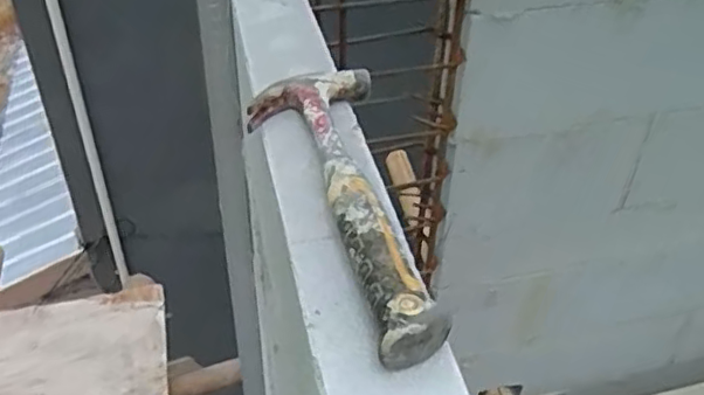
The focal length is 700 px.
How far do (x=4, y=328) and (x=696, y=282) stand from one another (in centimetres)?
142.5

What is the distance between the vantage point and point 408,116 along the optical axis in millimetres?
1027

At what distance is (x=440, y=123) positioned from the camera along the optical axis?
3.421 feet

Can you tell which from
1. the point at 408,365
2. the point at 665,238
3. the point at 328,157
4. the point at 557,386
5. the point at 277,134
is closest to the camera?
the point at 408,365

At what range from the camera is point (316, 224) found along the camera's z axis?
1.460 ft

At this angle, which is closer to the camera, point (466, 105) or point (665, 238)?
point (466, 105)

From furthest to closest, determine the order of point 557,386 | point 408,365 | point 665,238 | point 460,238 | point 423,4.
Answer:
point 557,386 → point 665,238 → point 460,238 → point 423,4 → point 408,365

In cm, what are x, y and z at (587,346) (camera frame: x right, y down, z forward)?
(50.0, 31.6, 147.8)

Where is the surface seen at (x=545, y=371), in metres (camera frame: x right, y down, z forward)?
(0.416, 0.373, 1.499)

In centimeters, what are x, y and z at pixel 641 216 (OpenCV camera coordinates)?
(52.2, 3.5, 125.8)

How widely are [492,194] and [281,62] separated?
1.969ft

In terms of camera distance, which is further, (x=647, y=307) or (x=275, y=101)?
(x=647, y=307)

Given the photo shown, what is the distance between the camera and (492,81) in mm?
995

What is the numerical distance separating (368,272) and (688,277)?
121.5cm

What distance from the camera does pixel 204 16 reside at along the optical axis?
0.782 m

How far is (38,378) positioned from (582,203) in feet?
3.499

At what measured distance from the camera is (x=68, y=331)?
145.6cm

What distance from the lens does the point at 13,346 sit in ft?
4.684

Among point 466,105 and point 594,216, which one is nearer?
point 466,105

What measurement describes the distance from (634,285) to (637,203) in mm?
227

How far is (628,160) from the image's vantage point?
45.47 inches

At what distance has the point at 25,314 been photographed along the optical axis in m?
1.495

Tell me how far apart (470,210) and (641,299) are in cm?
50.4
